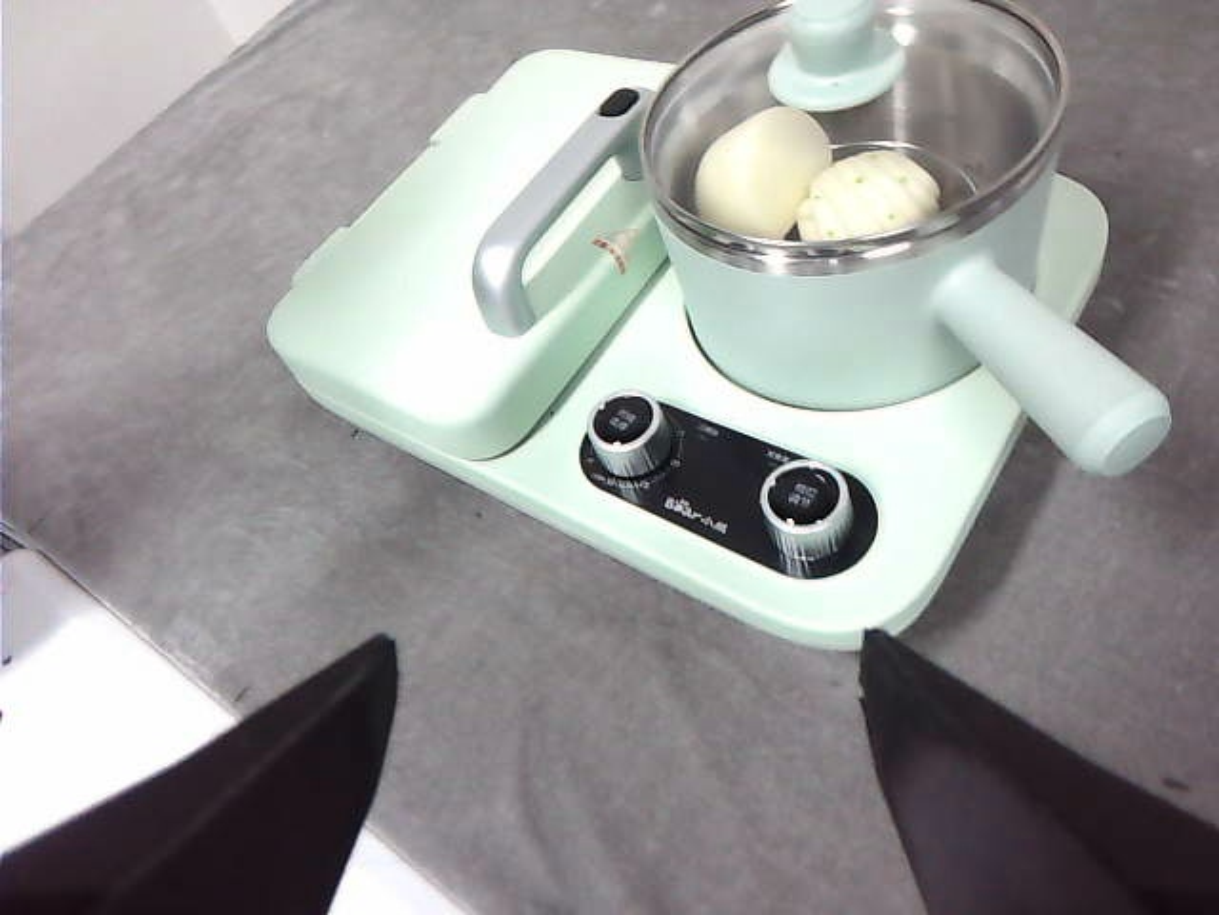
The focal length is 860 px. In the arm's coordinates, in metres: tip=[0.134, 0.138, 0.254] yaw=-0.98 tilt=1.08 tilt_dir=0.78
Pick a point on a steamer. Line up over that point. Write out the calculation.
Steamer: pixel (819, 315)
Spot straight below the gripper: below the image
Gap right in the image ≈ 0.034 m
Gap up in the image ≈ 0.182 m
Image right, in the arm's axes = (cos(yaw), sin(yaw)) = (cos(-0.98), sin(-0.98)) = (0.557, -0.830)
Image up, in the arm's axes = (-sin(yaw), cos(yaw)) = (0.830, 0.557)
Move = gap right × image right + gap up × image up = 0.034 × (0.557, -0.830) + 0.182 × (0.830, 0.557) = (0.170, 0.073) m
Goal = tip + move = (0.134, 0.138) + (0.170, 0.073) = (0.304, 0.211) m
Distance to move = √(0.170² + 0.073²) = 0.185 m
Lined up to begin with (within 0.02 m)? 0.185 ≥ 0.02, so no
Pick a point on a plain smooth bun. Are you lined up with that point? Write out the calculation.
Plain smooth bun: pixel (760, 170)
Spot straight below the gripper: below the image
Gap right in the image ≈ 0.022 m
Gap up in the image ≈ 0.263 m
Image right, in the arm's axes = (cos(yaw), sin(yaw)) = (cos(-0.98), sin(-0.98)) = (0.557, -0.830)
Image up, in the arm's axes = (-sin(yaw), cos(yaw)) = (0.830, 0.557)
Move = gap right × image right + gap up × image up = 0.022 × (0.557, -0.830) + 0.263 × (0.830, 0.557) = (0.231, 0.128) m
Goal = tip + move = (0.134, 0.138) + (0.231, 0.128) = (0.365, 0.266) m
Distance to move = √(0.231² + 0.128²) = 0.264 m
Lined up (within 0.02 m)? 0.264 ≥ 0.02, so no
